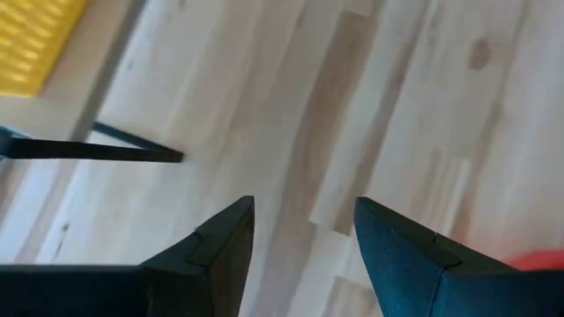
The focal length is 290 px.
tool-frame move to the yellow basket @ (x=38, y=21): Left: 14.8 centimeters, then up: 7.5 centimeters, then forward: 7.8 centimeters.
